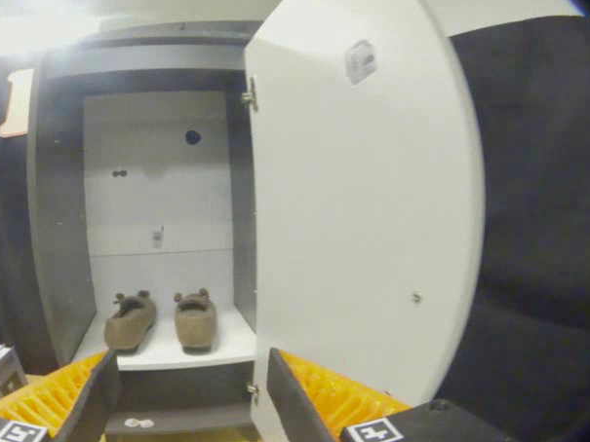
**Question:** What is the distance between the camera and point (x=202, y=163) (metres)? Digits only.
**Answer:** 0.716

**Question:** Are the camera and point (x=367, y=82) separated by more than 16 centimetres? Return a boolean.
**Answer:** True

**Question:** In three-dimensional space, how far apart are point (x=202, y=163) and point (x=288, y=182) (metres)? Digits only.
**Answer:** 0.402

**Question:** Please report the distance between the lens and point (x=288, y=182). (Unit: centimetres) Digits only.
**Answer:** 38.7

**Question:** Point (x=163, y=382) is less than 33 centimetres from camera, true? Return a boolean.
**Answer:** False

